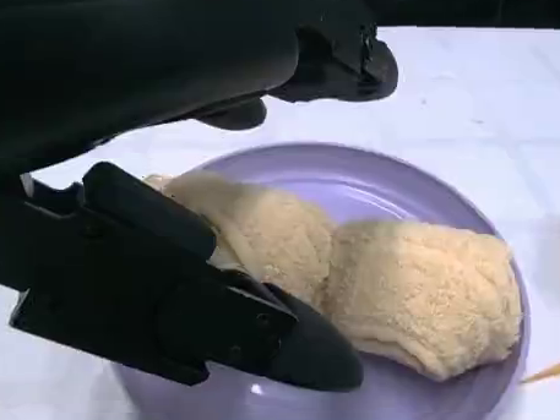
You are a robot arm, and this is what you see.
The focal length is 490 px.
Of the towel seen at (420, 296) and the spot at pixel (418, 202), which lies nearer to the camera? The towel seen at (420, 296).
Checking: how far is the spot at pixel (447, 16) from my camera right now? Approximately 73.4cm.
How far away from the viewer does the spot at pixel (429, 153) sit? Approximately 34.0cm.
